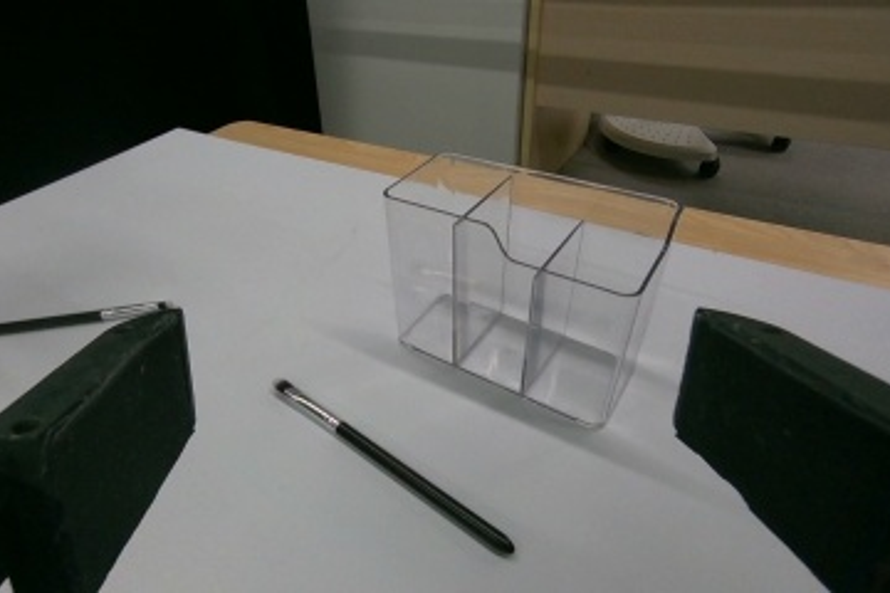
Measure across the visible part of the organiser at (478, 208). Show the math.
True span ≈ 11.0 cm
Edges: (480, 376), (540, 175)
Span in pixels = √((540 - 480)² + (376 - 175)²) = 210 px
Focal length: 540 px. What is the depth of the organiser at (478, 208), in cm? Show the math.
Depth = focal length · true span / span in pixels = 540 · 11.0 / 210 = 28.3 cm
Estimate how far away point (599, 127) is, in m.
1.942
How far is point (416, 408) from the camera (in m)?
0.286
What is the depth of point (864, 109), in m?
1.084
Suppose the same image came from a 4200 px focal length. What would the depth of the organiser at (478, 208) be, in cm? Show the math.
Depth = focal length · true span / span in pixels = 4200 · 11.0 / 210 = 220.0 cm
